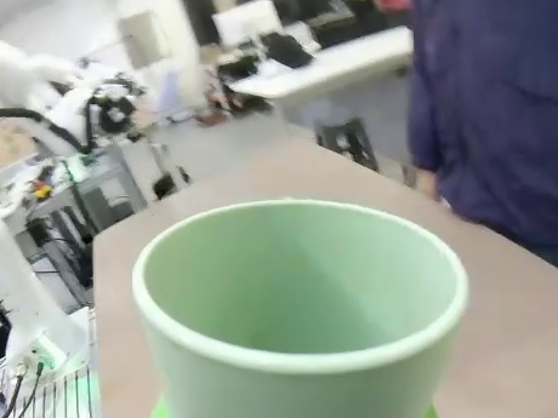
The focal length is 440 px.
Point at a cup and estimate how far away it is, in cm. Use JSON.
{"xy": [297, 338], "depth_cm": 16.4}
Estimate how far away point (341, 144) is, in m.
2.639
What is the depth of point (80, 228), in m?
2.470
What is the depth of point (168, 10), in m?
4.920
